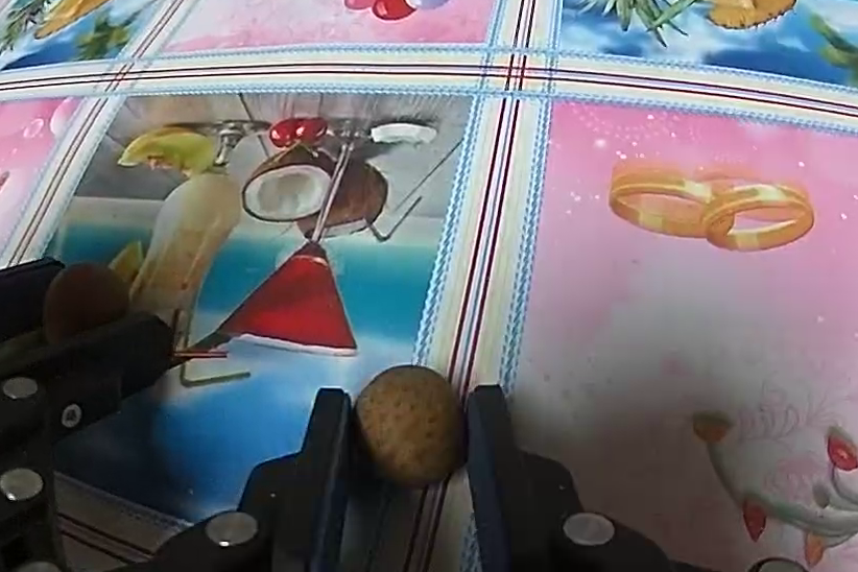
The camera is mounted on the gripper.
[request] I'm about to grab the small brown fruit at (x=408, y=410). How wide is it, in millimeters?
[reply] 18 millimetres
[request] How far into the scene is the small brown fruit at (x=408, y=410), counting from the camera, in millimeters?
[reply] 112 millimetres
